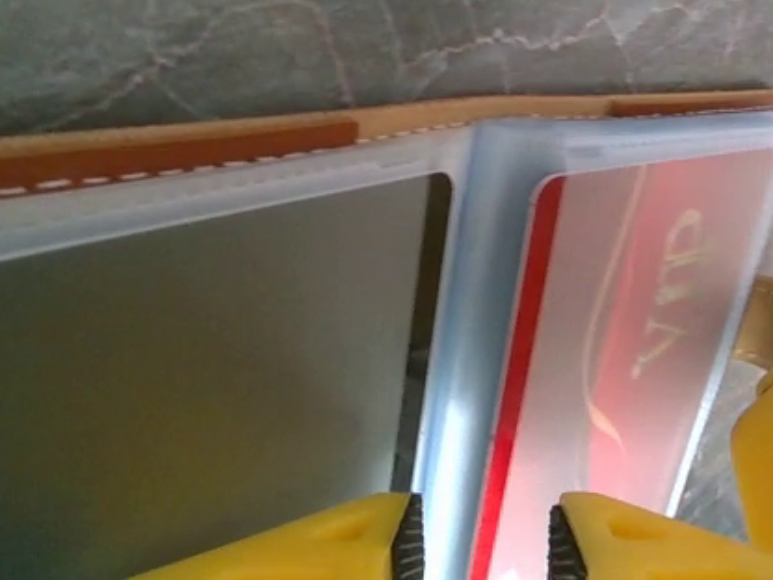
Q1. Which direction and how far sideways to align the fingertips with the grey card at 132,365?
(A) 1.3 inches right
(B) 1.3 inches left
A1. (B) 1.3 inches left

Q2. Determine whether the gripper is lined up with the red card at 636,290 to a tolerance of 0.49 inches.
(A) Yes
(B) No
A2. (B) No

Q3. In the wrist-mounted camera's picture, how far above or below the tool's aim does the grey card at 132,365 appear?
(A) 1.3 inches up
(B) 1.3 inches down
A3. (A) 1.3 inches up

